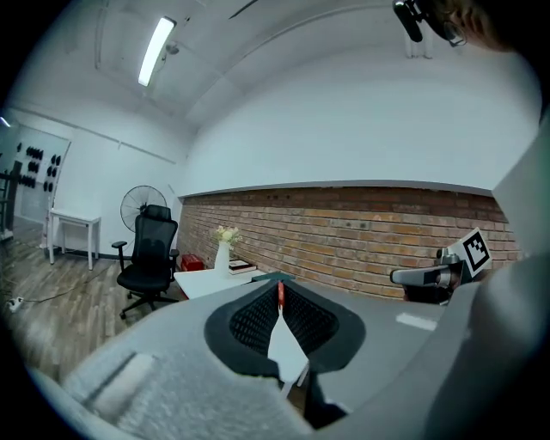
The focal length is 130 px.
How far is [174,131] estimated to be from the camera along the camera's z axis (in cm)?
210.6

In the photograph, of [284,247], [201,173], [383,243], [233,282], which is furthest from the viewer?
[201,173]

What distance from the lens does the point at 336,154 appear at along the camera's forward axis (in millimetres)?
697

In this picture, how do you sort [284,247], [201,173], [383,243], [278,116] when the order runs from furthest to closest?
[201,173], [278,116], [284,247], [383,243]

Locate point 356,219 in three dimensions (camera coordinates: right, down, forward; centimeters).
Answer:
(48.0, 1.2, 70.7)

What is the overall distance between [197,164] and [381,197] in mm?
2527

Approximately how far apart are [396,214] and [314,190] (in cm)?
54.5

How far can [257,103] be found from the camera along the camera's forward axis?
51.55 inches

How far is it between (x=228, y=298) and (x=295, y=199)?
3.059ft

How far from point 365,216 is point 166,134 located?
3.631m

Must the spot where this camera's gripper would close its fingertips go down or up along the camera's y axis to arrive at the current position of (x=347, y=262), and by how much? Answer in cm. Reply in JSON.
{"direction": "down", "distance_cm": 21.5}

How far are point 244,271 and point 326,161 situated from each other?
95.7 cm

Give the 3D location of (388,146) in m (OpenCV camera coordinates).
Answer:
(0.620, -0.395, 0.532)

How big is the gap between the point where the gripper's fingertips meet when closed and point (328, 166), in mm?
766

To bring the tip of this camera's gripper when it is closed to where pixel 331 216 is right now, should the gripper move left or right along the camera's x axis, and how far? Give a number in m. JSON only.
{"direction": "right", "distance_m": 0.346}

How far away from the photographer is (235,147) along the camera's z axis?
52.69 inches

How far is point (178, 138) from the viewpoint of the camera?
7.311 ft

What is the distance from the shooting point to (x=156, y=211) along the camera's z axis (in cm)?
122.5

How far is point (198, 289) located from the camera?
551 millimetres

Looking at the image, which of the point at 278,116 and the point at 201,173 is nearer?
the point at 278,116

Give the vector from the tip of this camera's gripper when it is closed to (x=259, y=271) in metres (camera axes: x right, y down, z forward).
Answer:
(-0.140, 0.394, 0.901)

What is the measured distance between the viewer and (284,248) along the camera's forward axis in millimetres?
941

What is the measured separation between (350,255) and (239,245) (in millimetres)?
953

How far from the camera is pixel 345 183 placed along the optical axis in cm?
68.9

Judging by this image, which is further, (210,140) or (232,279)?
(210,140)

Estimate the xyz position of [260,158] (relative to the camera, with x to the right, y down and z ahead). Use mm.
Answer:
(-131, -507, 1052)

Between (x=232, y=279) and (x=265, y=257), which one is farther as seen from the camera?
(x=265, y=257)
